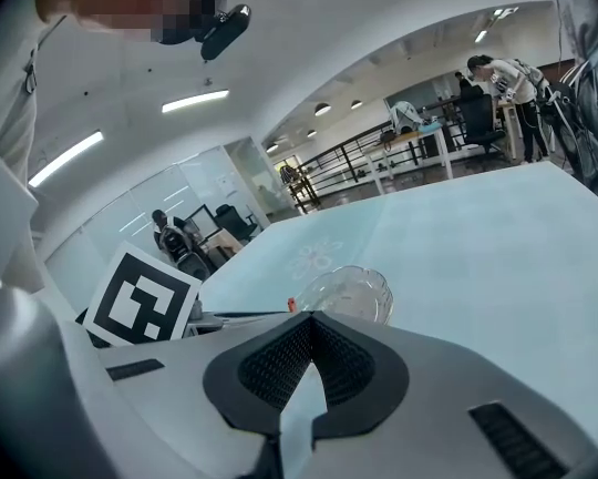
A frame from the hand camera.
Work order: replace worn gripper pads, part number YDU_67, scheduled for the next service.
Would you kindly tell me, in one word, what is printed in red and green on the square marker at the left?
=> Neither
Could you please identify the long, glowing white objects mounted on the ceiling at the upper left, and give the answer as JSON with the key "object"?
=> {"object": "ceiling lights"}
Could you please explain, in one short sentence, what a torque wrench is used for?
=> A torque wrench is used to tighten fasteners to a specific torque.
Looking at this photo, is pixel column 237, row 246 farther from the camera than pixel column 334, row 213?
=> Yep
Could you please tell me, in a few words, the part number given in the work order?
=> Part number YDU_67
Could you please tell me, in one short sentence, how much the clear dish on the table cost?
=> I'm sorry, but the photo doesn't show what the dish cost.
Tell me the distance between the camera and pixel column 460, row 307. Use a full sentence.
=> The camera is separated from pixel column 460, row 307 by 135 millimeters.
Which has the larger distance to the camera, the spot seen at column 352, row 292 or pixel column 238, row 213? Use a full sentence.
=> For the spot seen at column 352, row 292 versus pixel column 238, row 213, the deeper object is pixel column 238, row 213.
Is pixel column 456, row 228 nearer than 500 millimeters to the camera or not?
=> Yep
